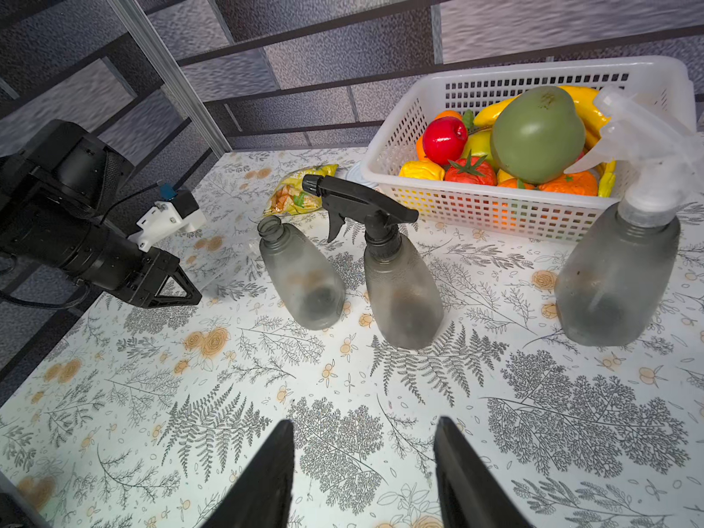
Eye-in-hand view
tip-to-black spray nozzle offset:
1.1cm to the left, 2.8cm up, 16.3cm forward
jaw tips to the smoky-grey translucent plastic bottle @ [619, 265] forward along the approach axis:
14.6cm
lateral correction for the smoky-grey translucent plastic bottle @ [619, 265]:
right
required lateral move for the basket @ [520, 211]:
right
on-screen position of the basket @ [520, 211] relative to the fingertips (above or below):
above
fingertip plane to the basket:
27.6cm
